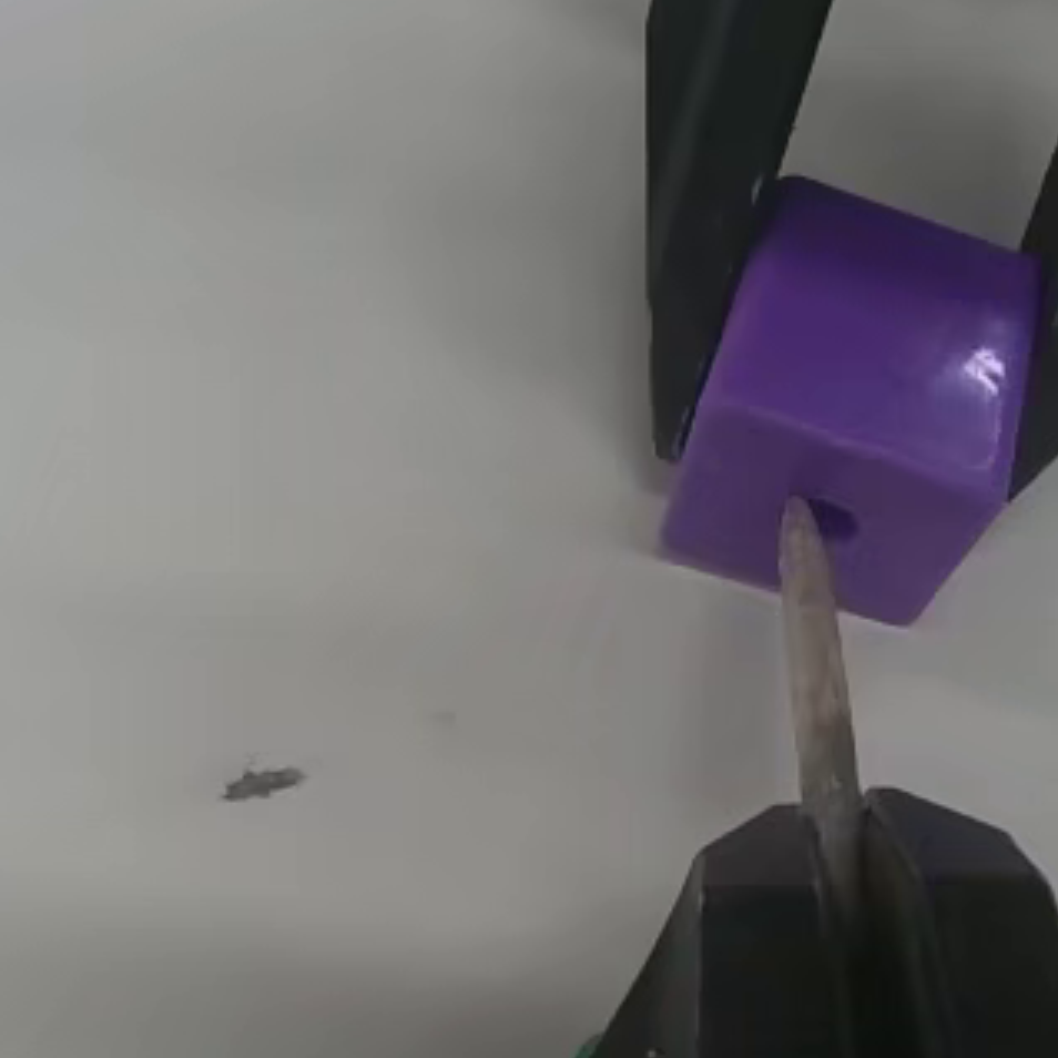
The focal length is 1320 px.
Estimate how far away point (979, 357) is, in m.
0.125
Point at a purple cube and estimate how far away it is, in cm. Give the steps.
Pixel: (856, 387)
Opposite edges: (825, 530), (927, 224)
Size in the image = √((927 - 825)² + (530 - 224)²) = 323 px
Physical size ≈ 3.2 cm
Depth = focal length · physical size / size in the image = 1320 · 3.2 / 323 = 13.1 cm
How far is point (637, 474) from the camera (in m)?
0.146
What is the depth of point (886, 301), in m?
0.126
